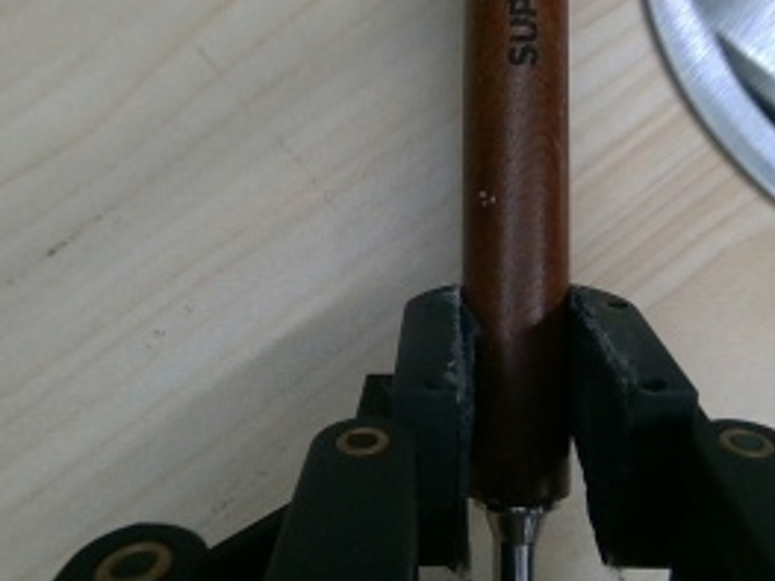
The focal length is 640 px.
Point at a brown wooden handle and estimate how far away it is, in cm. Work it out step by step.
Location: (496, 169)
Edges: (464, 227), (567, 227)
Span in the image = 567 - 464 = 103 px
Real span ≈ 1.5 cm
Depth = focal length * real span / span in the image = 640 * 1.5 / 103 = 9.3 cm
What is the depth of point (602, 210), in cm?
13.0
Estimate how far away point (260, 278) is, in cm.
12.3
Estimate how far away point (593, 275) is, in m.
0.128
